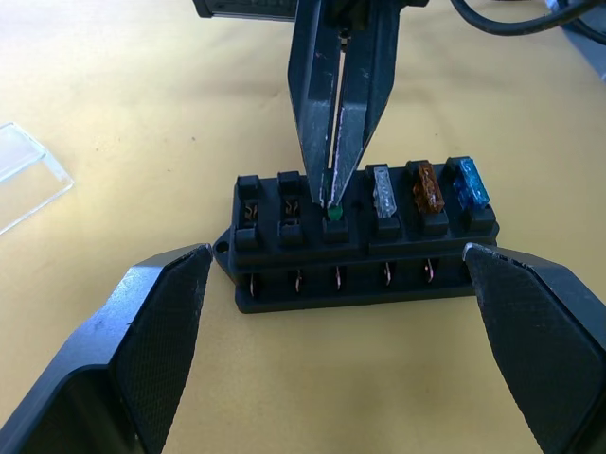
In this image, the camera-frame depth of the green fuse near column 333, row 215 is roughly 12.8 cm.
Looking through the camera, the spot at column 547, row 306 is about 6.9 cm away.
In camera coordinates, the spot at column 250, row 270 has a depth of 13.1 cm.
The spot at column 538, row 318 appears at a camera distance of 7.2 cm.
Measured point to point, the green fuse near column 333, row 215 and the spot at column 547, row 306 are 7.1 cm apart.
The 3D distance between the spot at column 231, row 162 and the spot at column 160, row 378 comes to 13.5 cm.
